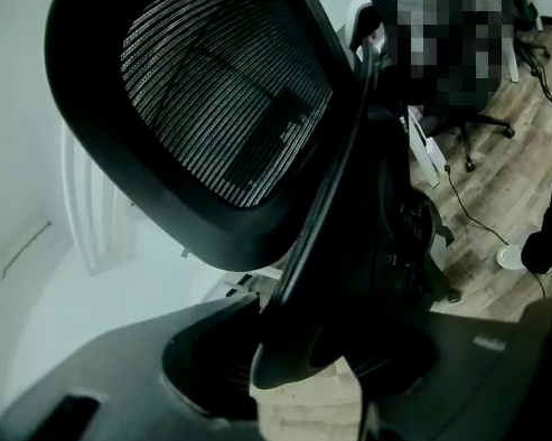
Q: How far is the point at [176, 255] from me, looking through this camera?
A: approximately 6.3 ft
Q: If I'm looking through this camera, how far away is the point at [172, 252]?
A: approximately 6.2 ft
Q: How do the point at [415, 170] and the point at [184, 264] compare, which is closer to the camera?
A: the point at [415, 170]
Q: Is the point at [440, 190] nearer than 1.6 ft to the camera or not?
A: nope
Q: What depth would a depth sensor at the camera report for the point at [153, 264]?
A: approximately 6.6 ft
Q: The point at [185, 298] — depth?
A: approximately 6.8 ft
